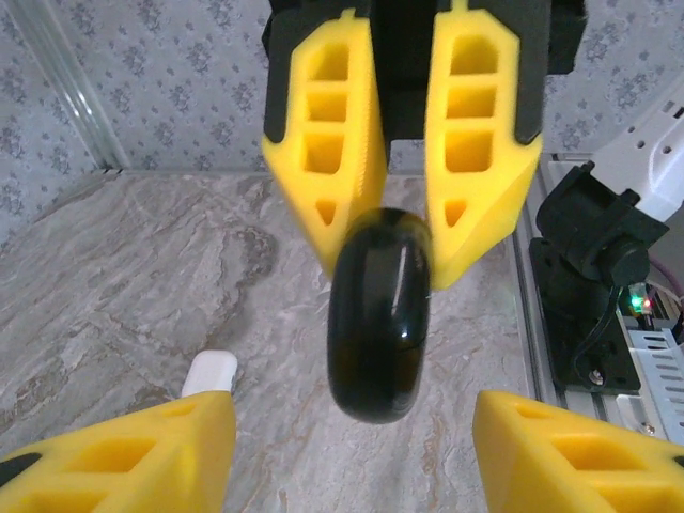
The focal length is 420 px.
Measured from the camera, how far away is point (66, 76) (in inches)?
27.53

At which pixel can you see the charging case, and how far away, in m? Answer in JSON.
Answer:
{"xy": [378, 321], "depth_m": 0.078}

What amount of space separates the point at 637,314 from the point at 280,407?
0.371 metres

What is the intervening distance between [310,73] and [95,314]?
495 mm

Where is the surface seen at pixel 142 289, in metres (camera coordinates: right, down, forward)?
(-0.254, 0.040, 0.518)

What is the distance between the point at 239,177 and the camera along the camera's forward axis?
2.262 feet

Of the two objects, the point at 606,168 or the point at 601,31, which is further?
the point at 601,31

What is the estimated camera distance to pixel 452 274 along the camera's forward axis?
0.100 metres

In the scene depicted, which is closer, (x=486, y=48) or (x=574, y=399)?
(x=486, y=48)

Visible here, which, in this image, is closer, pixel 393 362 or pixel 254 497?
pixel 393 362

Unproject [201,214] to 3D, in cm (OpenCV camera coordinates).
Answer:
(-21.7, -6.4, 62.4)

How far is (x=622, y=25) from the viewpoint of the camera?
526mm

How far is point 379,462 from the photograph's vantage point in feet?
1.124

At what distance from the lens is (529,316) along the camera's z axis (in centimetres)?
43.6

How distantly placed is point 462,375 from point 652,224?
20.1 centimetres

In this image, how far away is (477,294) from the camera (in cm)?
46.4

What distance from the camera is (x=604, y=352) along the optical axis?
386 millimetres

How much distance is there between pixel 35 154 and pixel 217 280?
43.1 cm
